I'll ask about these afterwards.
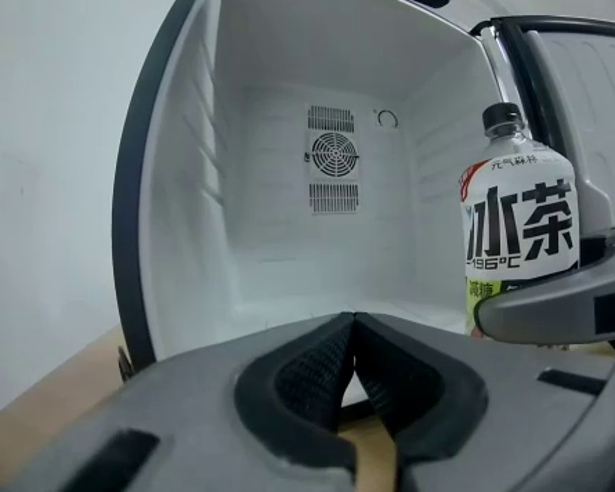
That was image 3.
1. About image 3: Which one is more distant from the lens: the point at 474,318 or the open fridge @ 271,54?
The open fridge @ 271,54
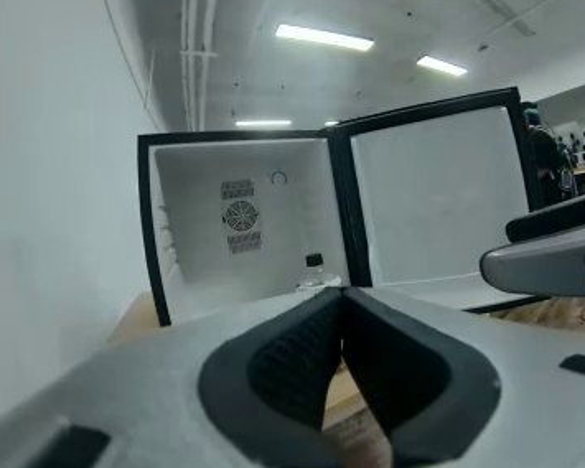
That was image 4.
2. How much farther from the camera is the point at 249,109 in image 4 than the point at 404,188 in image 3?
452.4 centimetres
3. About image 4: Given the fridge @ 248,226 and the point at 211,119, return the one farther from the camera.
The point at 211,119
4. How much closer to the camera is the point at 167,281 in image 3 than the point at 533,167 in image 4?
19.1 centimetres
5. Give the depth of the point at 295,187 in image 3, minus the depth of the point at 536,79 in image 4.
-233.1 centimetres
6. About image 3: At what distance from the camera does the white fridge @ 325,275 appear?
34.9 centimetres
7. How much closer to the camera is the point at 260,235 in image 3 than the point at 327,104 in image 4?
474.7 centimetres
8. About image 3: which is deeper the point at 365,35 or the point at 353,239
The point at 353,239
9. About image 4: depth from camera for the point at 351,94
485.5 centimetres
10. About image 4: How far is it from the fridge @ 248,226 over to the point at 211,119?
481.6 centimetres
